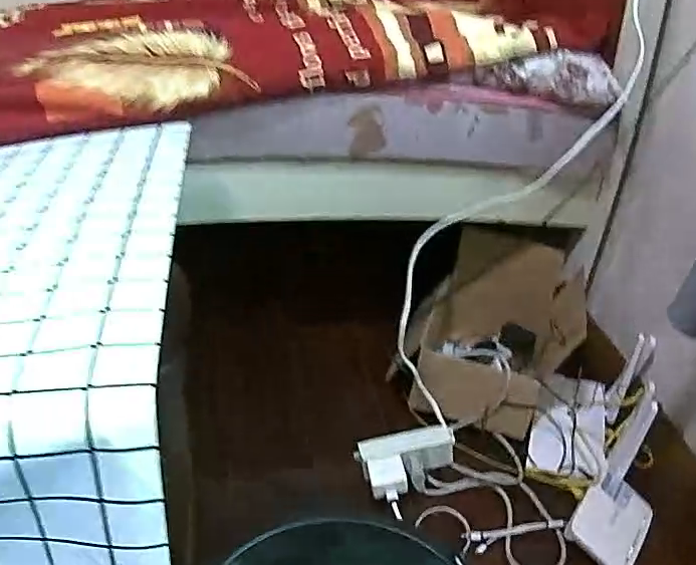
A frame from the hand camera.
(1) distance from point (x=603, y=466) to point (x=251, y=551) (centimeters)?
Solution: Around 60.3cm.
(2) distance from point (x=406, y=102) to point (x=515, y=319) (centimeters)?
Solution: Around 46.8cm.
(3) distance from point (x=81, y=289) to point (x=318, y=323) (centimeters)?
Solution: Around 77.0cm.
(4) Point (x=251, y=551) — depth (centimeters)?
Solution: Around 46.4cm.
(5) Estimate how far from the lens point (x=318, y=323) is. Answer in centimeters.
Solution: Around 116.0cm.
